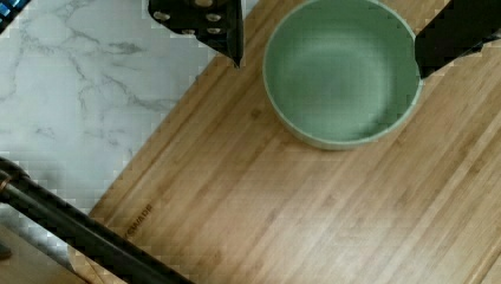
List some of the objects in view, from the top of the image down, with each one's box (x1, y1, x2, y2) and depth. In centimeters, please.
- wooden cutting board: [91, 0, 501, 284], 31.0 cm
- green bowl: [262, 0, 422, 150], 31.5 cm
- black rod: [0, 157, 193, 284], 24.2 cm

